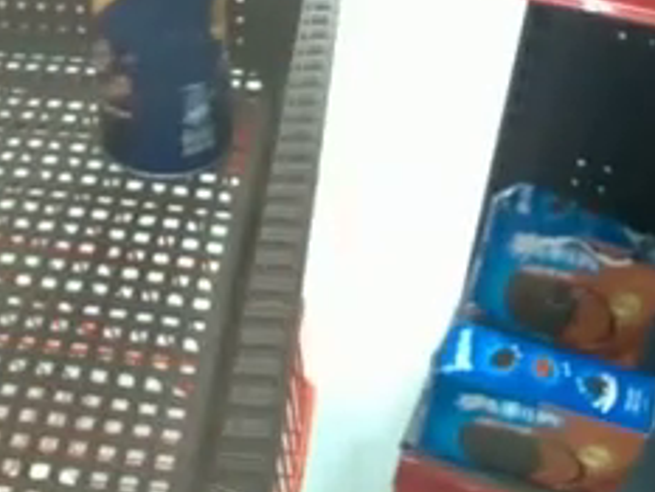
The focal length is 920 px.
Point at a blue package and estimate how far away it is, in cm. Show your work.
Location: (541, 417)
Opposite edges: (434, 384), (641, 446)
Apparent size = sqrt((641 - 434)^2 + (446 - 384)^2) = 216 px
Real size: about 13.1 cm
Distance = focal length * real size / apparent size = 920 * 13.1 / 216 = 55.8 cm
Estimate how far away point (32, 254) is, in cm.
39.0
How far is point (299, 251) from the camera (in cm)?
29.2
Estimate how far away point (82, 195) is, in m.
0.416
